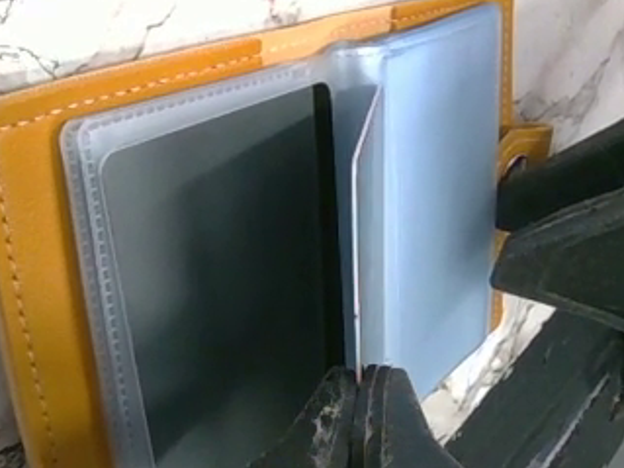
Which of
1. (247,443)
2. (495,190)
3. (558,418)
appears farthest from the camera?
(558,418)

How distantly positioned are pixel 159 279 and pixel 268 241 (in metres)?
0.028

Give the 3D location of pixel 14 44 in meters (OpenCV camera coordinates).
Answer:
(-0.041, -0.026, 0.125)

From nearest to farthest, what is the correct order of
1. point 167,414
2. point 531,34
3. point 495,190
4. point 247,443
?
point 167,414
point 247,443
point 495,190
point 531,34

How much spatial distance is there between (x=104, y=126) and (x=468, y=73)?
0.335ft

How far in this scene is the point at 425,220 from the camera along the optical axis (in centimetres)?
19.9

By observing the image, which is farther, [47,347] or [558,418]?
[558,418]

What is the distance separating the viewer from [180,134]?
0.467 feet

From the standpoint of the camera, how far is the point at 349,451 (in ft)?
0.335

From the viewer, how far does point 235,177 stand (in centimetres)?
15.5

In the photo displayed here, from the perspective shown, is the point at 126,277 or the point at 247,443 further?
the point at 247,443

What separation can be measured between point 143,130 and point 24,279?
1.14 inches

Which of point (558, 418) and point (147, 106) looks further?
point (558, 418)

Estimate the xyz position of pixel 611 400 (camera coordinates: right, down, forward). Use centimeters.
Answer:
(14.0, 7.7, 37.8)

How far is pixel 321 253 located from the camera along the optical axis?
0.594 ft

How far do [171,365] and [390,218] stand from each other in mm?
61

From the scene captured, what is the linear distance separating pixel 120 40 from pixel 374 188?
0.065 m

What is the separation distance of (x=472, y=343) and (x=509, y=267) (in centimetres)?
3.7

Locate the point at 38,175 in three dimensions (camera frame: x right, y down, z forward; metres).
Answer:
(-0.038, -0.008, 0.124)

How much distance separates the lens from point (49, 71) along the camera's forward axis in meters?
0.130

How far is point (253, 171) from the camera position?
158 mm

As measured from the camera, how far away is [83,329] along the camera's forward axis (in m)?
0.135

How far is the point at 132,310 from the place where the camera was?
0.141 meters
